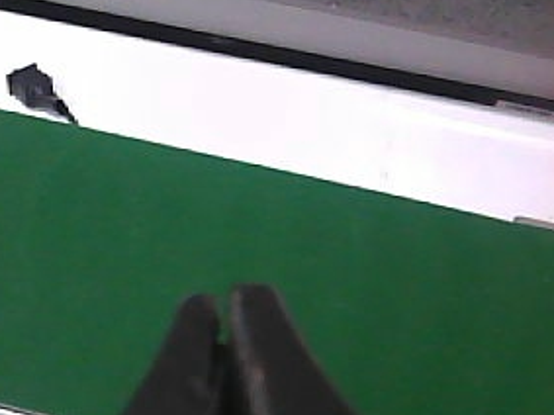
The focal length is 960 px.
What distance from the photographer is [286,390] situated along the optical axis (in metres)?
0.090

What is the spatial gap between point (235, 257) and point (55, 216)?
0.078m

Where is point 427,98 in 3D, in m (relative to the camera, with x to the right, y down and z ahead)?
(0.094, -0.068, 0.605)

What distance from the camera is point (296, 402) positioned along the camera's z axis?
0.088m

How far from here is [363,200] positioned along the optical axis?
43.2 cm

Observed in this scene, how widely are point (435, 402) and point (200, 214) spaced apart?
0.401 ft

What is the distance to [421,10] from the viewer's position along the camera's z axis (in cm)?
55.6

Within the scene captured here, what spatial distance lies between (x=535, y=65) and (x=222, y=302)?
11.65 inches

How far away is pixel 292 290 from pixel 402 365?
51mm

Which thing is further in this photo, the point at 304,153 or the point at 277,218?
the point at 304,153

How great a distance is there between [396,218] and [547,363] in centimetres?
8.5

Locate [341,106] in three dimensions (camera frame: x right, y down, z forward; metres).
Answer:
(0.040, -0.062, 0.591)

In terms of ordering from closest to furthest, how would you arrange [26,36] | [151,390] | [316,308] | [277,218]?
[151,390] → [316,308] → [277,218] → [26,36]

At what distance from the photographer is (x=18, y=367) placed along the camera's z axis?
1.155ft

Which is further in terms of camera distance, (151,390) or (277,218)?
(277,218)

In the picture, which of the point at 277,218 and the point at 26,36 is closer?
the point at 277,218

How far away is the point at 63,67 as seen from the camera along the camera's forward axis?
1.925ft

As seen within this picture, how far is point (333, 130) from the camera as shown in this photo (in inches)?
22.61

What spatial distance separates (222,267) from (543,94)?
29.3 centimetres

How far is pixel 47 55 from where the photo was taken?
0.593m

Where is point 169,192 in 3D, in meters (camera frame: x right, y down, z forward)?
(-0.047, -0.006, 0.421)

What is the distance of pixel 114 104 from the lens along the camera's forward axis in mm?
568

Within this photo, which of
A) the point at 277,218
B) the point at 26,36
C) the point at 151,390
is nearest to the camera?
the point at 151,390
